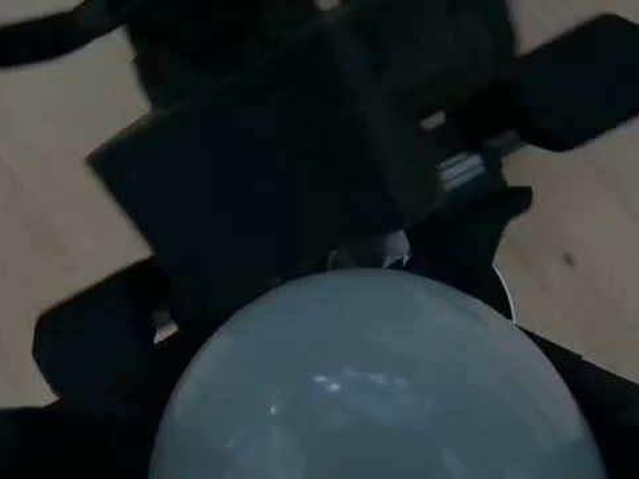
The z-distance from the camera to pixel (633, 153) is 6.3 inches.
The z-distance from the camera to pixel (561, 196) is 6.6 inches.
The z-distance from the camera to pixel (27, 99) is 7.8 inches.
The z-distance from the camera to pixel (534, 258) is 6.8 inches.
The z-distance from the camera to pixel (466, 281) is 4.1 inches.
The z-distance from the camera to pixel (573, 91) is 3.7 inches.
